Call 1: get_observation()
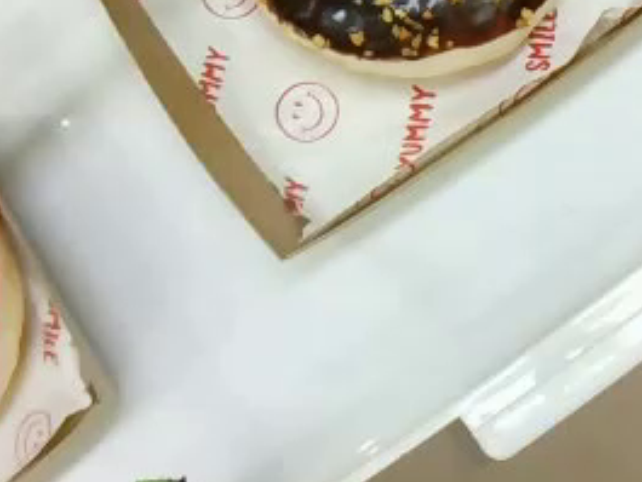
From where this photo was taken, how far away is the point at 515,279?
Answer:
9.1 in, roughly.
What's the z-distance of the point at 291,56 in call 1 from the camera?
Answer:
The camera is 9.8 in from the point at 291,56 in call 1.
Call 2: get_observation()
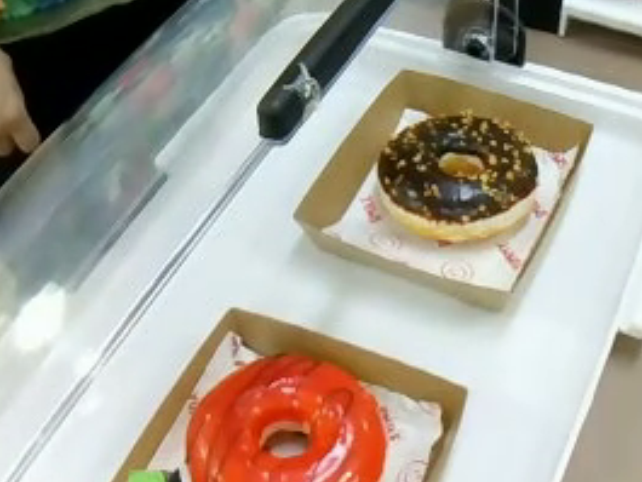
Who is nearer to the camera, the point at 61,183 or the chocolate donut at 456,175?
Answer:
The point at 61,183 is the nearer one.
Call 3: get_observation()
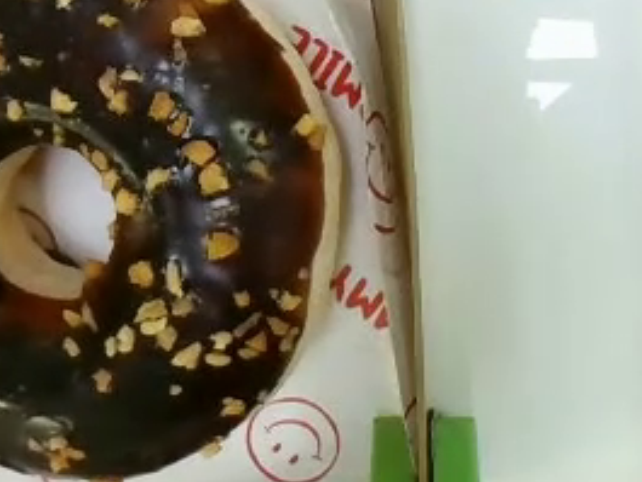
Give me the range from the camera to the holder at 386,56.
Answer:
Somewhere near 5.2 in.
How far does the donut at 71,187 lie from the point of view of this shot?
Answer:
It's roughly 5.7 in from the lens.
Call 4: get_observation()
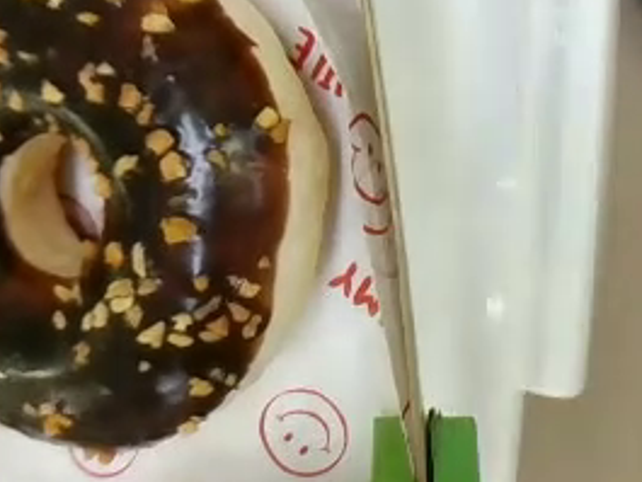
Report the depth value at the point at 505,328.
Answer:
The camera is 9.3 in from the point at 505,328.
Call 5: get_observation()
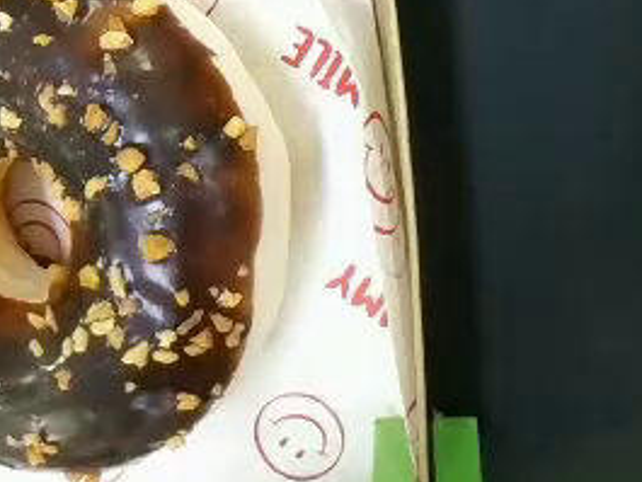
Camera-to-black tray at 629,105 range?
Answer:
The camera is 5.4 in from the black tray at 629,105.
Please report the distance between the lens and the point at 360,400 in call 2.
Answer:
Looks like 15.7 in.
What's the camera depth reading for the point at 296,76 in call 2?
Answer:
It's about 11.4 in away.
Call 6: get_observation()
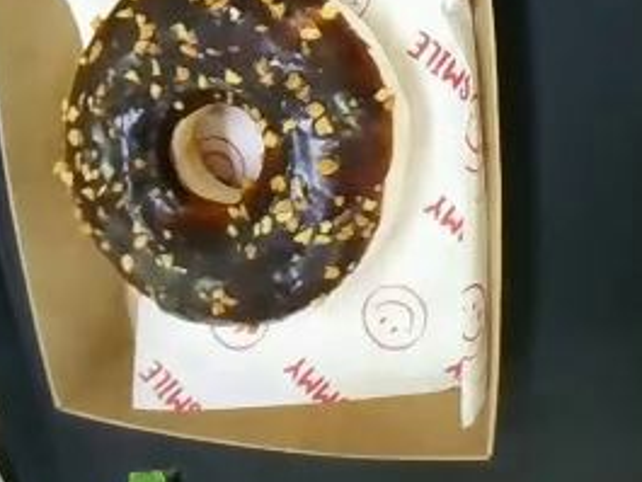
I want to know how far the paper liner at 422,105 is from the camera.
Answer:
It's about 8.1 in away.
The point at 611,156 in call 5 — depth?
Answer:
That's 5.5 in.
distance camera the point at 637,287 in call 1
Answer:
Its depth is about 8.2 in.
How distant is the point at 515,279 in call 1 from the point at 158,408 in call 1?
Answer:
~4.3 in
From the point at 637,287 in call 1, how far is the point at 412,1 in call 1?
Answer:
Straight line: 3.5 in.
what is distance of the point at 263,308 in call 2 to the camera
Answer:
The camera is 18.9 in from the point at 263,308 in call 2.
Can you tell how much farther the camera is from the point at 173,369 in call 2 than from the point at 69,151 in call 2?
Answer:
Looks like 6.0 in.
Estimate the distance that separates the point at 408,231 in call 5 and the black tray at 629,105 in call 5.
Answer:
About 1.7 in.
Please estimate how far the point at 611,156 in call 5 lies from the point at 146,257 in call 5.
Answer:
Roughly 3.0 in in a straight line.
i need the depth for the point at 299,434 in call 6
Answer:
The depth is 9.2 in.
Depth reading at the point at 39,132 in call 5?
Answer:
Depth: 4.8 in.
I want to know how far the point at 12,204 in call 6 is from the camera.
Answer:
Close to 9.2 in.
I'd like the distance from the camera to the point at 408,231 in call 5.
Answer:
It's 5.2 in away.
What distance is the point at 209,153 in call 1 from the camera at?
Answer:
9.1 in from the camera.
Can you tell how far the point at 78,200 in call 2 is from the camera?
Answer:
Somewhere near 11.1 in.
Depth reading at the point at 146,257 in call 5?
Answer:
I'd say 4.8 in.
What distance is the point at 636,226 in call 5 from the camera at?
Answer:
About 5.6 in from the camera.
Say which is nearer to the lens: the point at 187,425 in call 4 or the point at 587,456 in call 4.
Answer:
That would be the point at 187,425 in call 4.
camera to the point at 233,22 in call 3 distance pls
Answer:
About 4.5 in from the camera.
